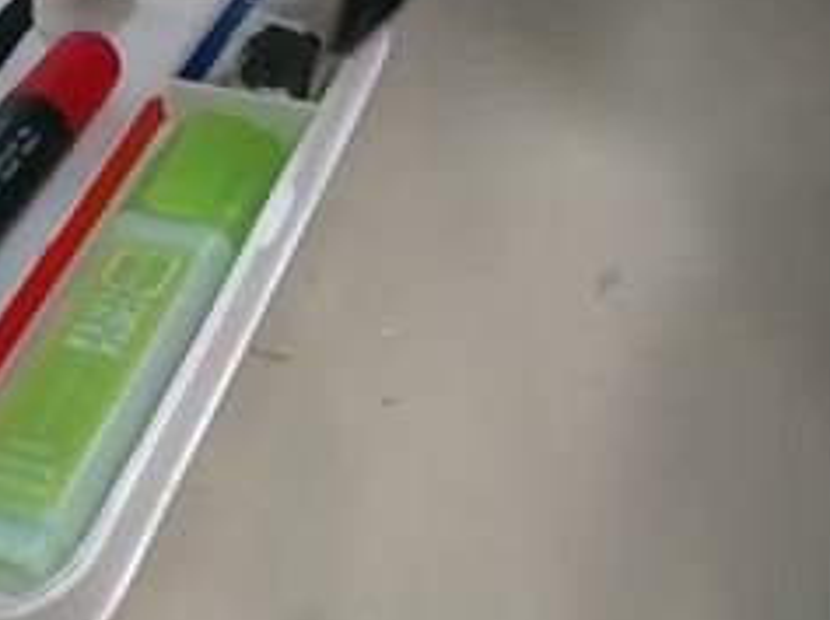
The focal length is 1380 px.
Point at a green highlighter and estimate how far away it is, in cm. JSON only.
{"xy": [1, 523], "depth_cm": 21.8}
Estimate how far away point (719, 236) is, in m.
0.293
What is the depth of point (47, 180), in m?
0.292
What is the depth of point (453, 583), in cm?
22.9
